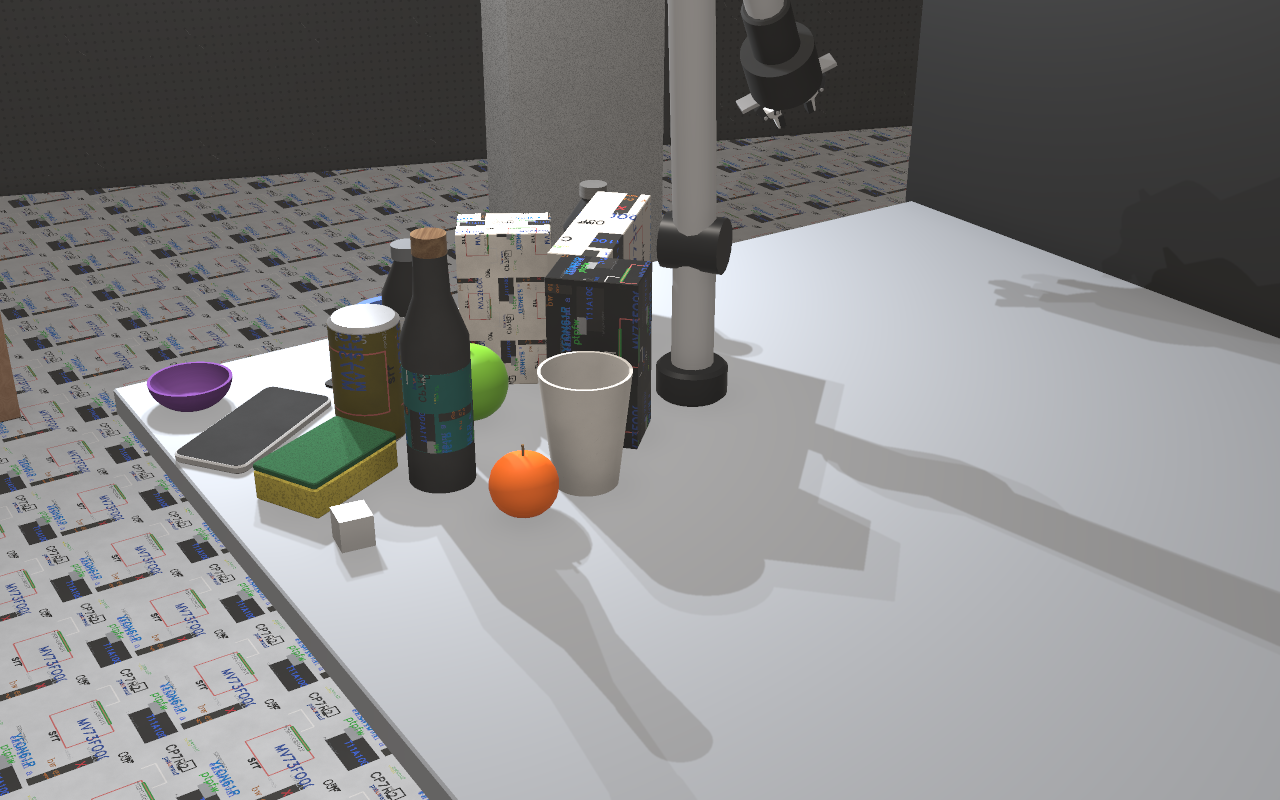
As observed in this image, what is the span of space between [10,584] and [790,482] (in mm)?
1778

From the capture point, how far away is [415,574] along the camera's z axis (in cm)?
116.9

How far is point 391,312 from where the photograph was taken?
1.34 m

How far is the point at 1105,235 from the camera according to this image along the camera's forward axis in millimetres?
1773

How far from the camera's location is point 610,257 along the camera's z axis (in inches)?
54.30

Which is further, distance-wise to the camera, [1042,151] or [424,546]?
[1042,151]

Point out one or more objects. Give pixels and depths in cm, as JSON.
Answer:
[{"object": "can", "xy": [367, 366], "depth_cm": 132.3}, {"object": "sponge", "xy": [325, 466], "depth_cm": 125.8}]

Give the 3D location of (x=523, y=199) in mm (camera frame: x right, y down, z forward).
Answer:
(-217, -374, 2725)

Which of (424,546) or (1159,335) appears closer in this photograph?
(424,546)

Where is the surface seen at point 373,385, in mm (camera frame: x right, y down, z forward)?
(-243, -13, 1332)

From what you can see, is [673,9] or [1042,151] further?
[1042,151]

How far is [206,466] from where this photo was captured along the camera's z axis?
1.32m

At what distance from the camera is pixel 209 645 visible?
2.40 meters

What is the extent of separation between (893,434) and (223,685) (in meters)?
1.34

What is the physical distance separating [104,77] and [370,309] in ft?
11.54

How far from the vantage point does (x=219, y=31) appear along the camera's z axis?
4493 millimetres

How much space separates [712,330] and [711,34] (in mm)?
295

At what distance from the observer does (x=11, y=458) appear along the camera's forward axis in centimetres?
297.9
